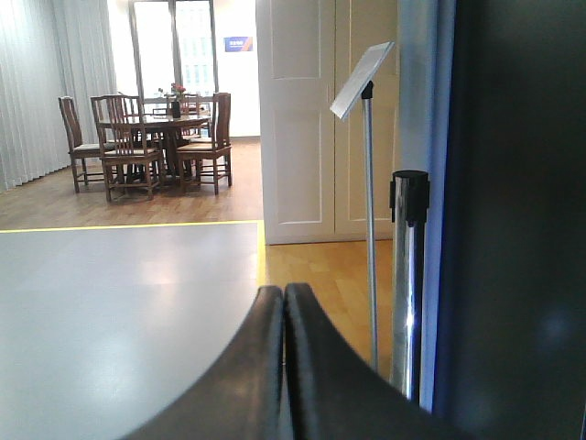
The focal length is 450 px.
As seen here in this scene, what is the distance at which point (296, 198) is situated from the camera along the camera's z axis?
299.4cm

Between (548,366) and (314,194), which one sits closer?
(548,366)

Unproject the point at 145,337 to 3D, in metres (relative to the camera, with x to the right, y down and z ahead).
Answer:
(-0.594, 0.594, 1.991)

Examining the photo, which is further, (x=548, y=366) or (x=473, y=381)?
(x=473, y=381)

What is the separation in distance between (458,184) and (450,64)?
26.8cm

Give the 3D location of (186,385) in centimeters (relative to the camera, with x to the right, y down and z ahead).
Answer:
(-34.8, 67.2, 167.1)

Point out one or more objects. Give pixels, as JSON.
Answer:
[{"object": "sign stand", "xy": [366, 183]}]

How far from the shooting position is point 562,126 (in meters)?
0.669

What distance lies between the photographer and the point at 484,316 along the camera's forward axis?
0.940m

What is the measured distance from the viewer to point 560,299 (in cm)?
68.6

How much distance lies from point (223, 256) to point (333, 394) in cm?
282.4

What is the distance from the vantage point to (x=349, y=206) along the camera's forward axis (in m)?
3.012

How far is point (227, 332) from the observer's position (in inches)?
78.91

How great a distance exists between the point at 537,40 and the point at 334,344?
0.792m

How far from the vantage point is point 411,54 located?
39.95 inches

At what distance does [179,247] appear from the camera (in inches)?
118.10

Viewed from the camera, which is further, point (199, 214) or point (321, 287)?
point (199, 214)

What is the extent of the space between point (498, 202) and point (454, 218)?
21.1 cm
